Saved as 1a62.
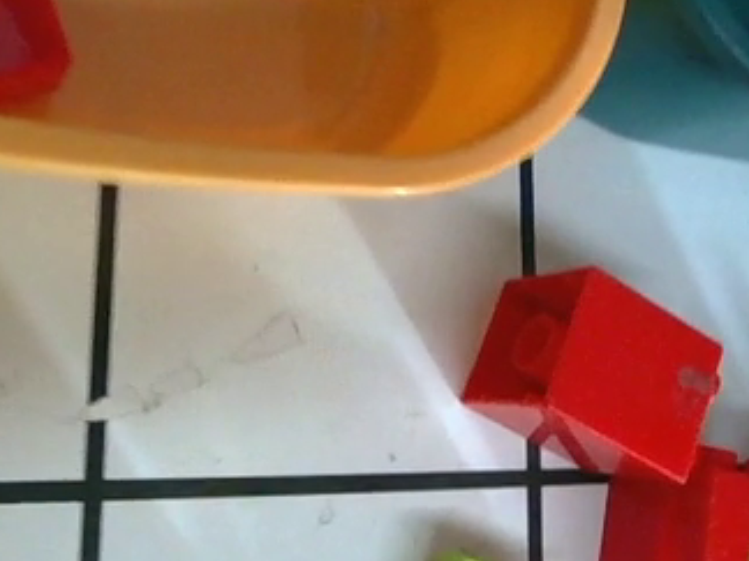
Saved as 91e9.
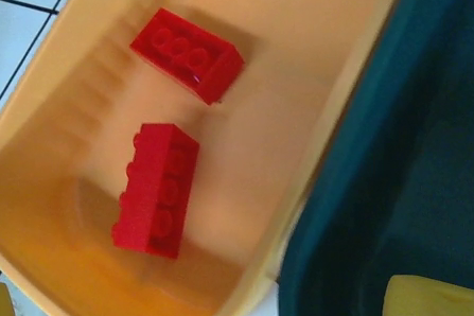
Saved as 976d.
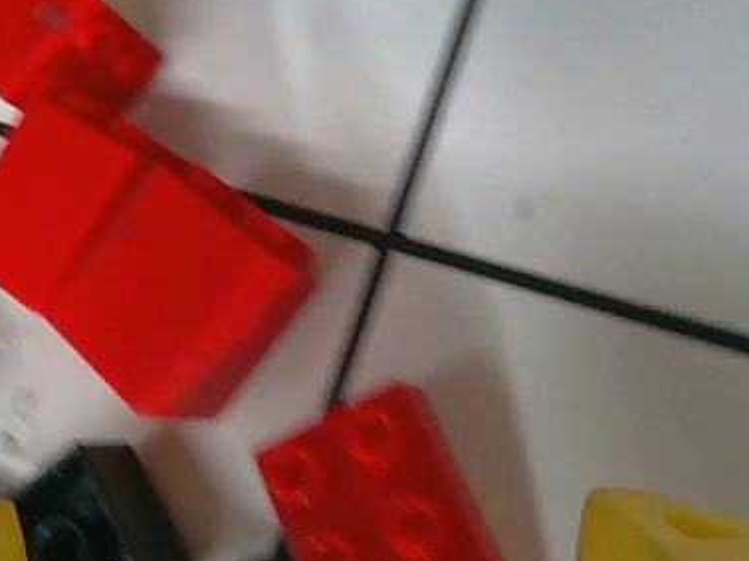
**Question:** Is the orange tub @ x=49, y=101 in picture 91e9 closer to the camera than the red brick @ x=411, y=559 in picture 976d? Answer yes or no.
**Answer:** No

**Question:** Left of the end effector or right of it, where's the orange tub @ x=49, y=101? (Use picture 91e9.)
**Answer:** Left

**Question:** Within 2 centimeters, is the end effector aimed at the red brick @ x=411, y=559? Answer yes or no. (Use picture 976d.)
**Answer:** No

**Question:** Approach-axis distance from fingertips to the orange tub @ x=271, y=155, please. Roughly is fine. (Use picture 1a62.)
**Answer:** 5 centimeters

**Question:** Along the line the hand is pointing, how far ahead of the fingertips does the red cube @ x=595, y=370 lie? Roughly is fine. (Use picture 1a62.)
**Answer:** 8 centimeters

